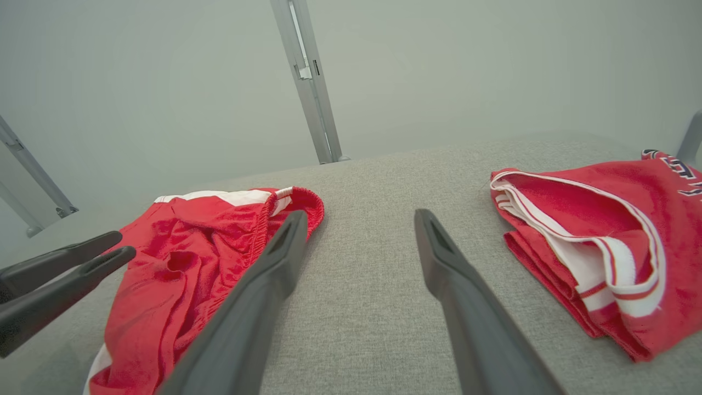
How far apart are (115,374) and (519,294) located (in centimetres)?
28.2

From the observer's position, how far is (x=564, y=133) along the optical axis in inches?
16.67

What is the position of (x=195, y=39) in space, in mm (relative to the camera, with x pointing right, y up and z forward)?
(-371, 376, 631)

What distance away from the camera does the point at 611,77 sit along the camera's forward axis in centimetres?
62.7

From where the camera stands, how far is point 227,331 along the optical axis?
0.200 ft

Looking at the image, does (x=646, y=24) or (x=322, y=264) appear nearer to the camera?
(x=322, y=264)

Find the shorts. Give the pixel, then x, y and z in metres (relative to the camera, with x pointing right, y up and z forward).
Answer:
(181,258), at (-0.163, -0.060, 0.257)

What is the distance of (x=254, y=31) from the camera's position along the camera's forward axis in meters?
0.615

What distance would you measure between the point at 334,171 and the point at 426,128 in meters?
0.407

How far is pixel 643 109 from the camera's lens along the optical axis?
0.656 meters

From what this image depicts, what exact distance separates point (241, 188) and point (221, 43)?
0.422 metres

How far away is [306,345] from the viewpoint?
196mm

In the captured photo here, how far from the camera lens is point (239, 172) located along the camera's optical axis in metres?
0.827

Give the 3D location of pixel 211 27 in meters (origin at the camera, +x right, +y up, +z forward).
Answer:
(-0.325, 0.394, 0.614)

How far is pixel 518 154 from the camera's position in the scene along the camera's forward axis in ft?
1.202

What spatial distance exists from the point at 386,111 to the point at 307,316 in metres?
0.606

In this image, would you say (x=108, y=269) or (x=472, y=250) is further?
(x=472, y=250)

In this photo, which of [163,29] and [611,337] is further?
[163,29]
